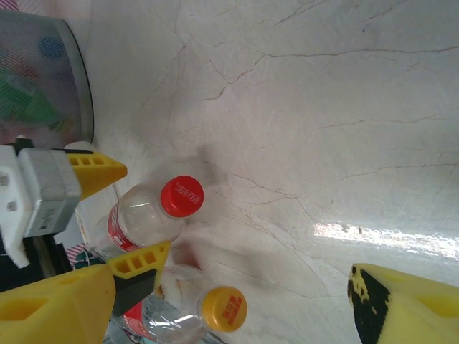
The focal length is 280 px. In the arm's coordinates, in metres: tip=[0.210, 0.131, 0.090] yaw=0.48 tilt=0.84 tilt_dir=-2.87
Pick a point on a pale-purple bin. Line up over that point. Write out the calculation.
Pale-purple bin: at (68, 79)
Going straight down, the gripper lands at: (348, 207)
Gap right in the picture ≈ -0.397 m
Gap up in the picture ≈ 0.074 m
Picture right, in the arm's axes = (cos(yaw), sin(yaw)) = (cos(0.48), sin(0.48)) = (0.887, 0.462)
Picture up, in the arm's axes = (-sin(yaw), cos(yaw)) = (-0.462, 0.887)
Move = gap right × picture right + gap up × picture up = -0.397 × (0.887, 0.462) + 0.074 × (-0.462, 0.887) = (-0.386, -0.118) m
New position = tip + move = (0.210, 0.131) + (-0.386, -0.118) = (-0.176, 0.013) m
Length of the move = √((-0.386)² + (-0.118)²) = 0.404 m
Lined up before moving (within 0.02 m)? 0.404 ≥ 0.02, so no
